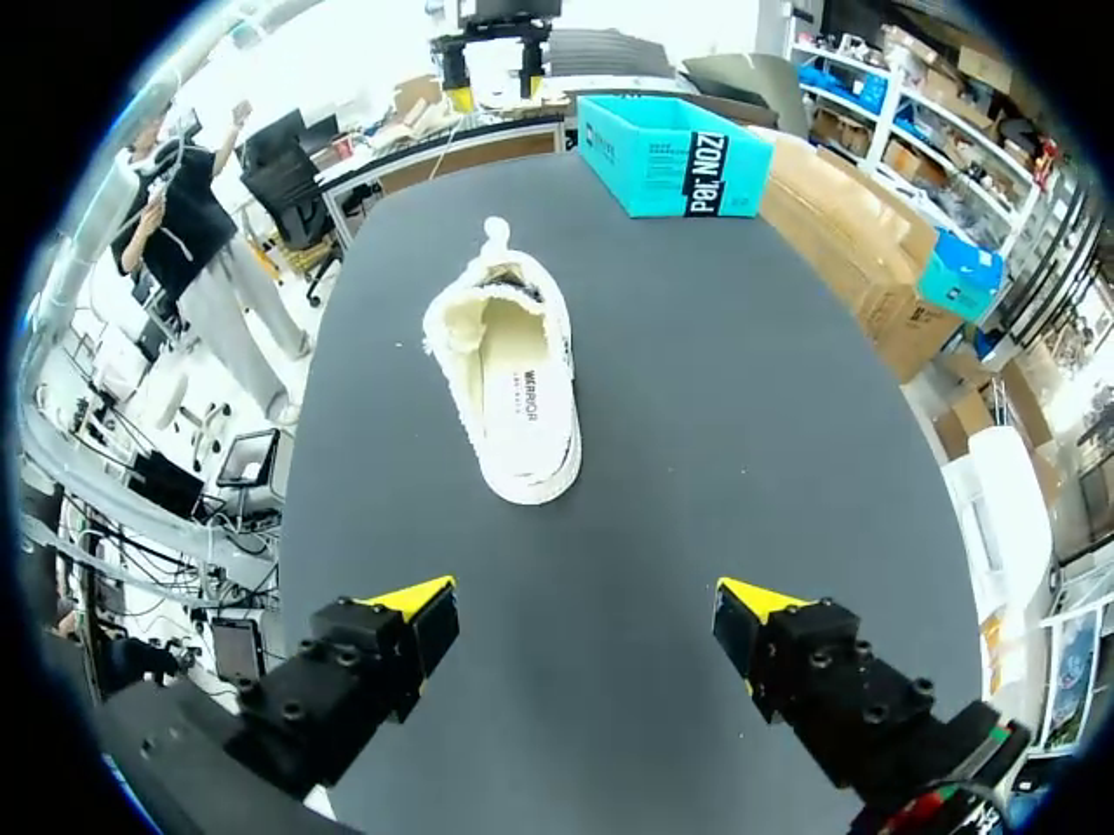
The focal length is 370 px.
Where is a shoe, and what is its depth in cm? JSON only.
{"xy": [496, 329], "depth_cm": 30.7}
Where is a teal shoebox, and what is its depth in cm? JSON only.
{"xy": [671, 157], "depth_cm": 36.3}
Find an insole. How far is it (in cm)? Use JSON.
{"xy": [528, 413], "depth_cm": 28.0}
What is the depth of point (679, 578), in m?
0.24
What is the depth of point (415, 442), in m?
0.30
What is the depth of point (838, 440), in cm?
28.5
